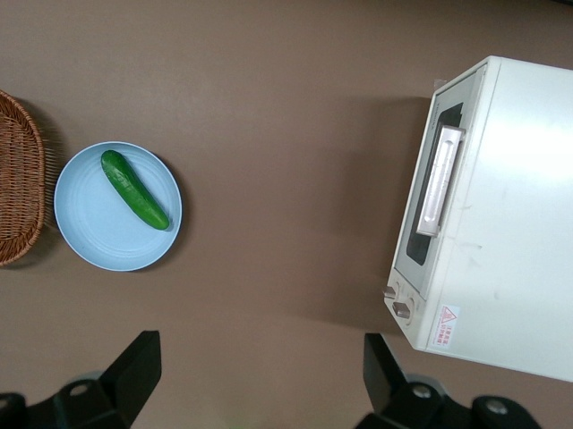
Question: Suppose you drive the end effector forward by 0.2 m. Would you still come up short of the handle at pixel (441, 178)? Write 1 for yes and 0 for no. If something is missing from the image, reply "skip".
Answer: 1

